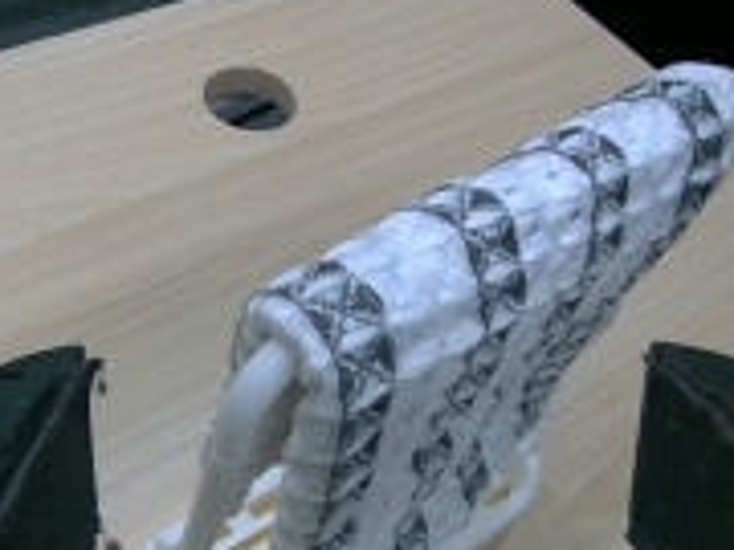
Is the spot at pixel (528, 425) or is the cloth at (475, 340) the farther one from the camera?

The spot at pixel (528, 425)

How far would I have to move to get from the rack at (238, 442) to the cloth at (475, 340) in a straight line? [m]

0.047 m

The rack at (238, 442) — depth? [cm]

15.2 cm

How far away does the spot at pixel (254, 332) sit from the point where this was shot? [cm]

14.6 cm

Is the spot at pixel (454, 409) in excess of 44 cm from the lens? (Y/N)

N

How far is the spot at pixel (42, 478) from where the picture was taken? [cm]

6.1 cm

